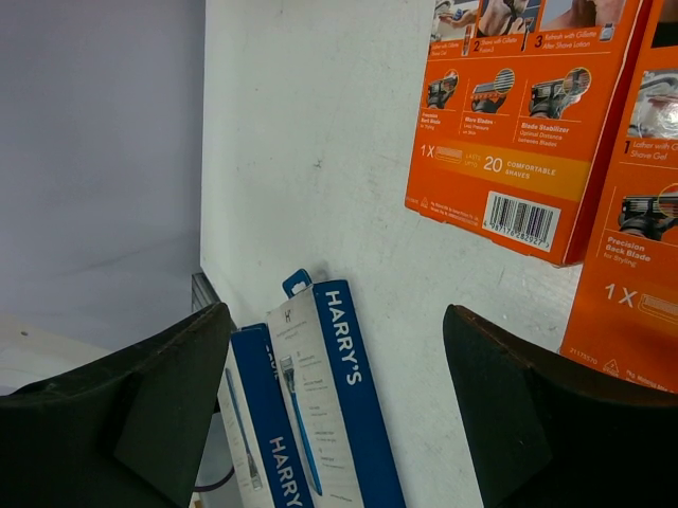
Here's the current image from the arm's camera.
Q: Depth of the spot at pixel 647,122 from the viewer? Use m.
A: 0.134 m or so.
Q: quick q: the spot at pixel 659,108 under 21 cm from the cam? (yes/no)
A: yes
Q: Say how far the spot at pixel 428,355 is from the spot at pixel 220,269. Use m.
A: Somewhere around 0.475 m.
